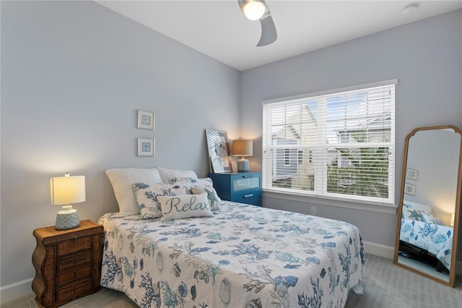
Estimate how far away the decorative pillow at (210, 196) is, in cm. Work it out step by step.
Edge pixels: (192, 186), (219, 209)
Actual size ≈ 38.5 cm
Size in the image = sqrt((219 - 192)^2 + (209 - 186)^2) = 35 px
Focal length ≈ 240 px
Depth = focal length * actual size / size in the image = 240 * 38.5 / 35 = 264.0 cm
